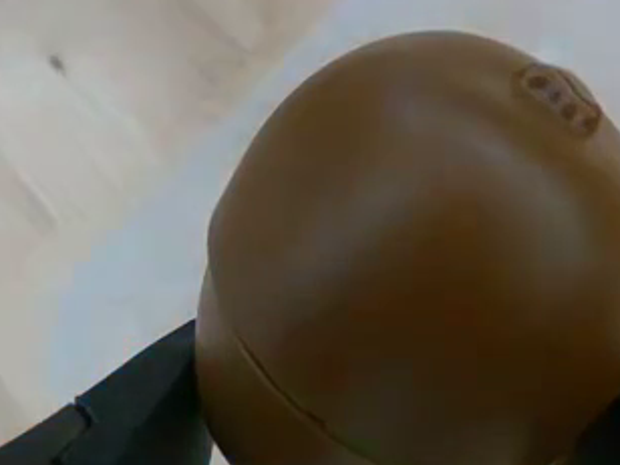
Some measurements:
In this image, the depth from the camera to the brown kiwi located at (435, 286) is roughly 6.1 cm.
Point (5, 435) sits 21.0 cm from the camera.
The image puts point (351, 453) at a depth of 6.6 cm.
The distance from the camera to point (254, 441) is 7.5 cm.
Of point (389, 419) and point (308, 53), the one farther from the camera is point (308, 53).
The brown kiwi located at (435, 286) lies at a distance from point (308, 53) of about 15.6 cm.
